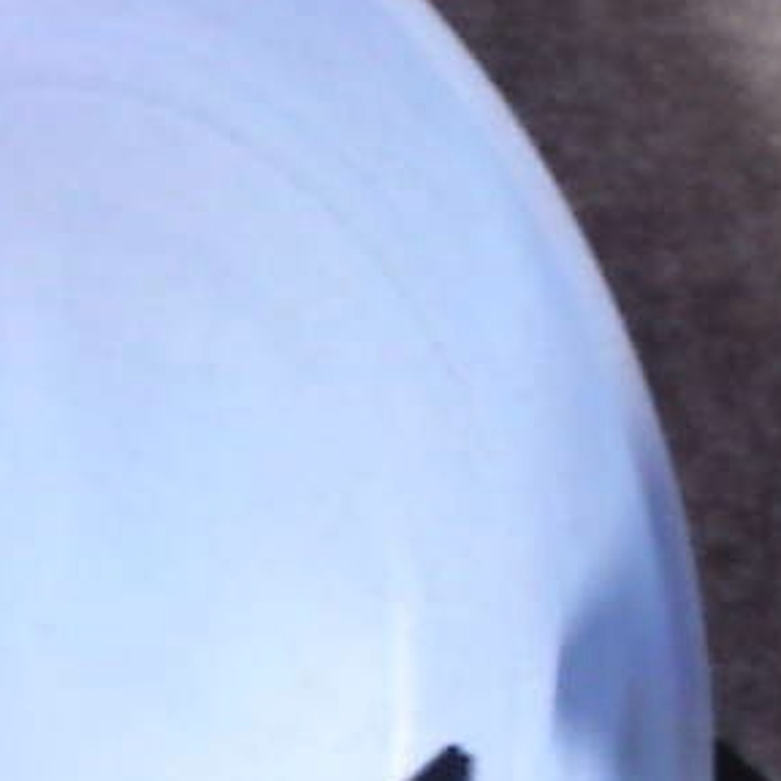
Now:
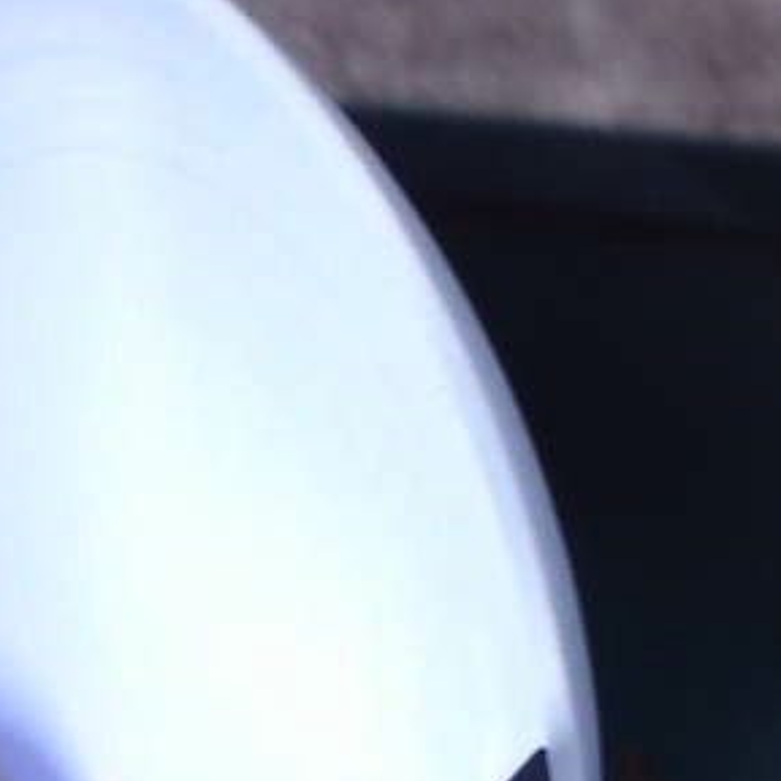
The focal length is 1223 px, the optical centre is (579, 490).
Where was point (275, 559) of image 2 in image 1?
out of view
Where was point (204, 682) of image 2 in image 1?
out of view
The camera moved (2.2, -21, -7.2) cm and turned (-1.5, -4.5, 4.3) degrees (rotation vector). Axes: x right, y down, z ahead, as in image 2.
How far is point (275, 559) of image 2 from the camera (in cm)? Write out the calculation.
Same point in image 1: out of view, so can't triangulate
Estimated depth: about 15.0 cm
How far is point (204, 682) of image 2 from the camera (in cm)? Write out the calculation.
Same point in image 1: out of view, so can't triangulate
Estimated depth: about 16.2 cm
